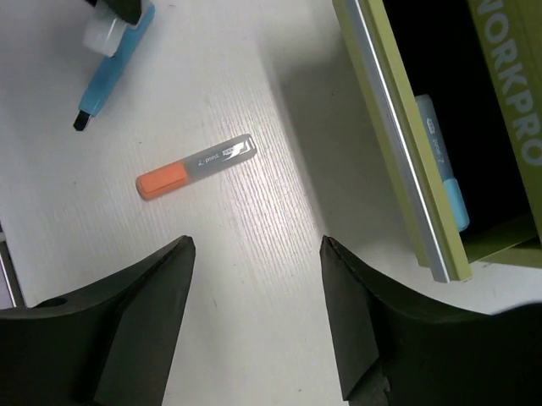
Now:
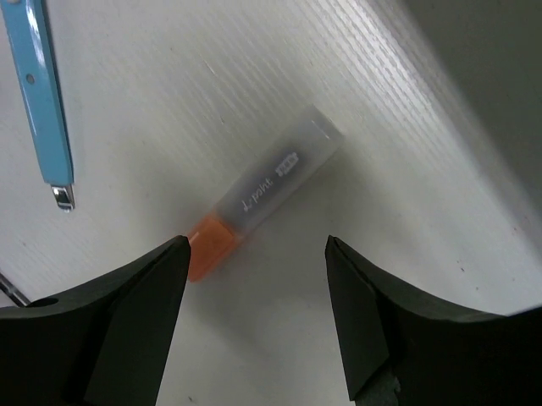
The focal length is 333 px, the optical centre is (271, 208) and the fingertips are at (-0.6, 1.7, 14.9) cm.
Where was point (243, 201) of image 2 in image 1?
[200, 160]
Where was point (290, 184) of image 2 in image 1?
[226, 162]
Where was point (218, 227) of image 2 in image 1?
[180, 167]
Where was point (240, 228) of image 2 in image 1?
[191, 174]
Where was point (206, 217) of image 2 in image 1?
[174, 163]
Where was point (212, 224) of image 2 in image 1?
[177, 165]
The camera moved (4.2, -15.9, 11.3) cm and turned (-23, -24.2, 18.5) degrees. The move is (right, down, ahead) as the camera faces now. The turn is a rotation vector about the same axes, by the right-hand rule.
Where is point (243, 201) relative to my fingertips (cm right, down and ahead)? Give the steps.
In image 1: (200, 160)
Lens distortion: small
Without the rotation = (200, 160) rotated by (23, 24.2, -18.5) degrees = (305, 14)
Parallax in y = 14 − 201 = -187 px
Pixels from centre = 14 − 208 = -194 px
Depth = (focal length × move down − pixels from centre × move ahead) / parallax = (333 × (-15.9) − (-194) × 11.3) / (-187) = (-5294.7 − (-2192.2)) / (-187) = -3102.5 / (-187) = 16.6 cm
Right of the camera = (x − centre x) × depth / focal length = (243 − 271) × 16.6 / 333 = -1.4 cm
Down from the camera = (y − centre y) × depth / focal length = (201 − 208) × 16.6 / 333 = -0.3 cm
From the fingertips = (right, down, depth) − fingertips = (-1.4, -0.3, 16.6) − (-0.6, 1.7, 14.9) = (-0.8, -2.0, 1.7) cm
Between the fingers? no
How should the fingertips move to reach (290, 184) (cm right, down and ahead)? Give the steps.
In image 1: (226, 162)
Lens distortion: small
Without the rotation = (226, 162) rotated by (23, 24.2, -18.5) degrees = (333, 2)
Parallax in y = 2 − 184 = -182 px
Pixels from centre = 2 − 208 = -206 px
Depth = (focal length × move down − pixels from centre × move ahead) / parallax = (333 × (-15.9) − (-206) × 11.3) / (-182) = (-5294.7 − (-2327.8)) / (-182) = -2966.9 / (-182) = 16.3 cm
Right of the camera = (x − centre x) × depth / focal length = (290 − 271) × 16.3 / 333 = 0.9 cm
Down from the camera = (y − centre y) × depth / focal length = (184 − 208) × 16.3 / 333 = -1.2 cm
From the fingertips = (right, down, depth) − fingertips = (0.9, -1.2, 16.3) − (-0.6, 1.7, 14.9) = (1.5, -2.9, 1.4) cm
Between the fingers? no
